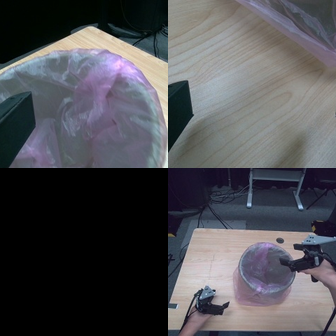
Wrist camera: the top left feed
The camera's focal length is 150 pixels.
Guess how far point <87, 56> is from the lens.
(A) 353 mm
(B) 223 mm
(B) 223 mm
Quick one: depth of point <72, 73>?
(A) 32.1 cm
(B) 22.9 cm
(B) 22.9 cm
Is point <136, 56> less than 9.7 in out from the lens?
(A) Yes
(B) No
(B) No
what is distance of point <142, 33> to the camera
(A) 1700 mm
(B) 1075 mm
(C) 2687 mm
(A) 1700 mm
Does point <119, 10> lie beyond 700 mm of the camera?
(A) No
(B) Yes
(B) Yes
